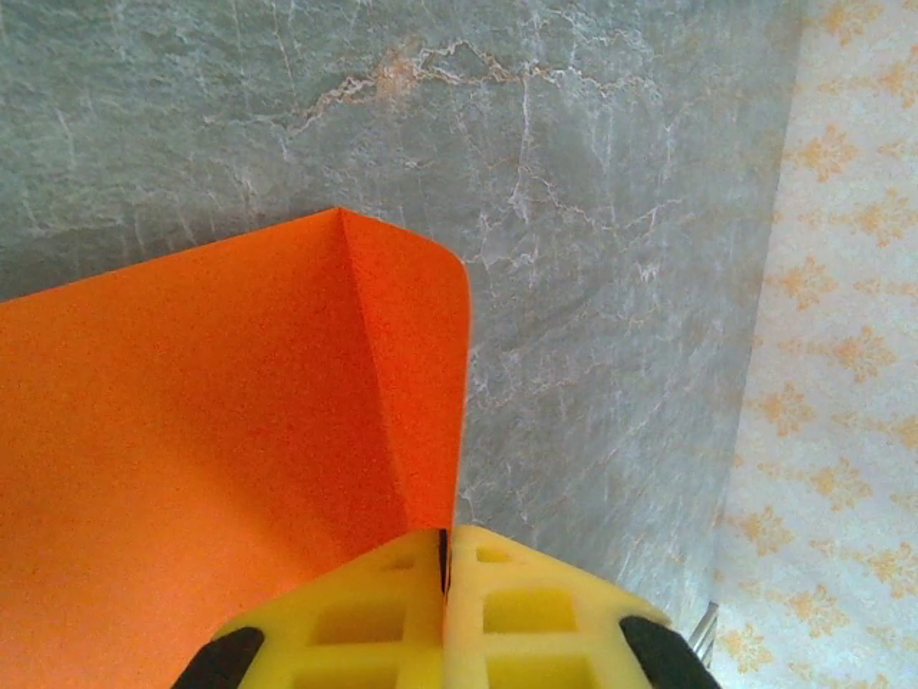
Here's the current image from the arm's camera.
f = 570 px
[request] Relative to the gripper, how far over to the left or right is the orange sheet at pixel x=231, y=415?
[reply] left 4.5 cm
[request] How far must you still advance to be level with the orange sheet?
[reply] 2.4 cm
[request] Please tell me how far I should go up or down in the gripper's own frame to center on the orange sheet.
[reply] up 1.2 cm
